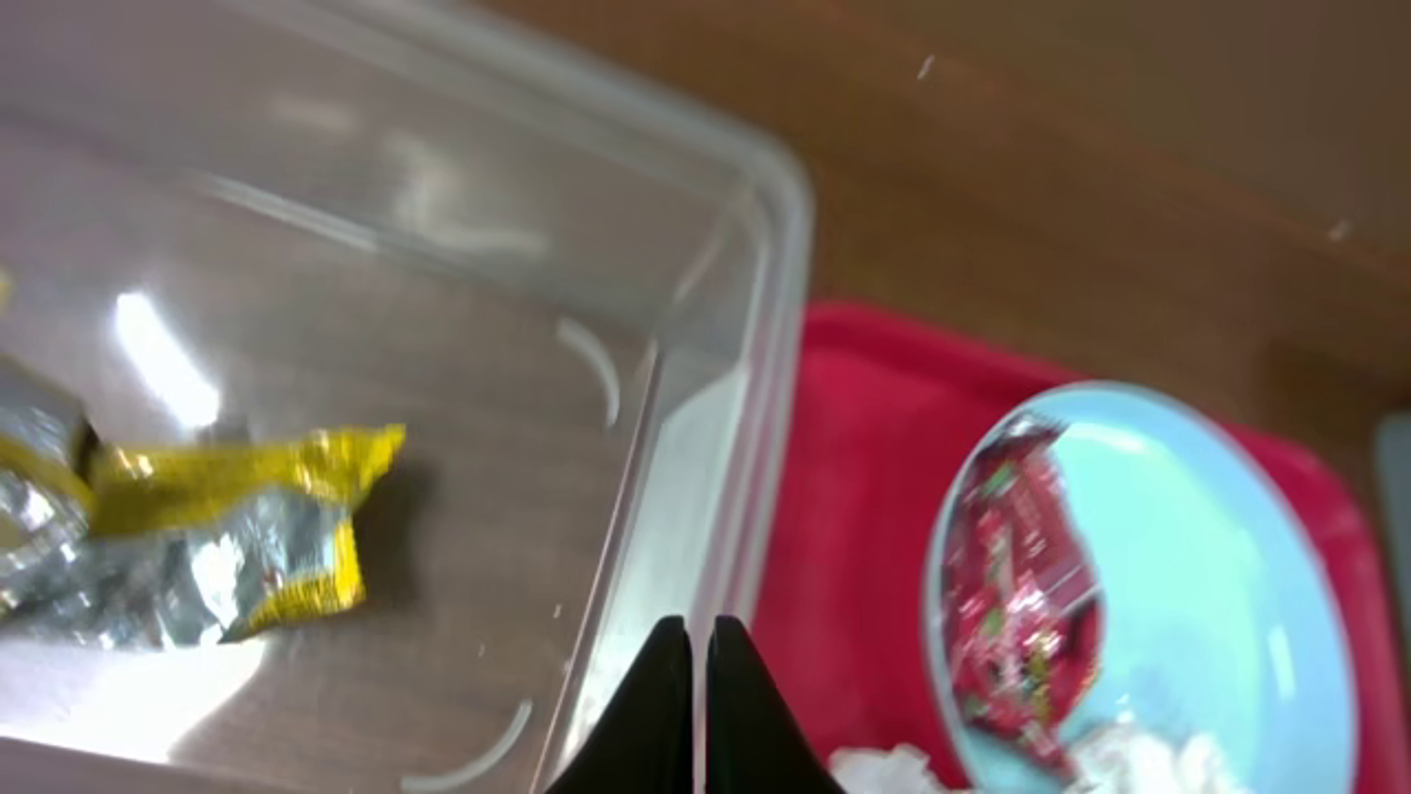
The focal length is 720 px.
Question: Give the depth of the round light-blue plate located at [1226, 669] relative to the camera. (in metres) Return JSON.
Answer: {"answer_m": 0.280}

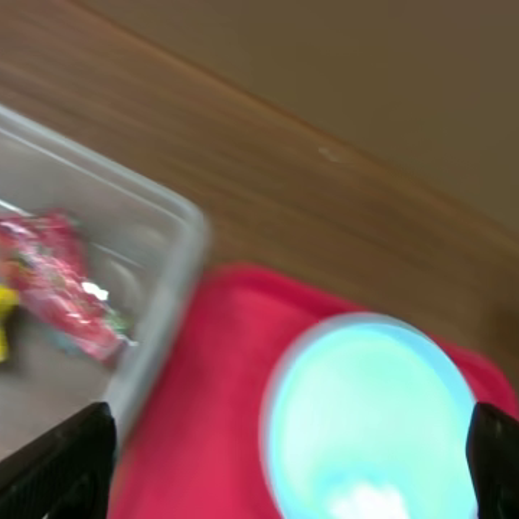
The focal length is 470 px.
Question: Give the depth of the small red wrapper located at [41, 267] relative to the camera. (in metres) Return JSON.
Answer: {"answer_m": 0.299}

